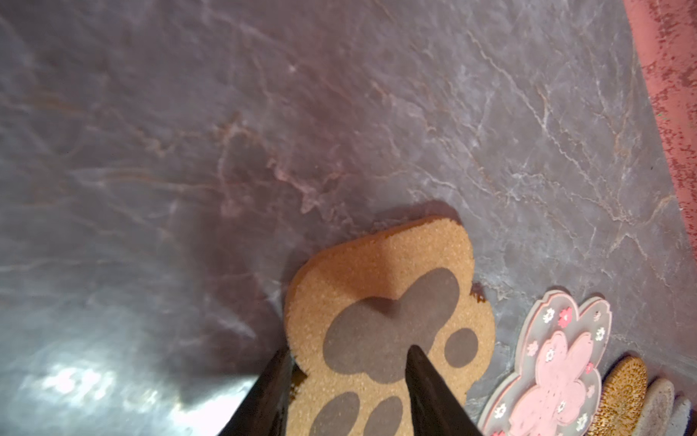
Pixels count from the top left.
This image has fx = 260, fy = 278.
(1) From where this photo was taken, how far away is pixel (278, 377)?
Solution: ~7.8 cm.
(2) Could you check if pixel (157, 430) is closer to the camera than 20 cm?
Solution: Yes.
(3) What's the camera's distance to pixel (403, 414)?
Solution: ~12.2 cm.
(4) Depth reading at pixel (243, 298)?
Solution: ~8.7 cm.
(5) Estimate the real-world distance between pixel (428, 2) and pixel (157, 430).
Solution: ~16.9 cm.
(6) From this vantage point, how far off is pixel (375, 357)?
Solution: ~10.9 cm.
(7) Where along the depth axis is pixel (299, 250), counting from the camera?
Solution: ~9.3 cm.
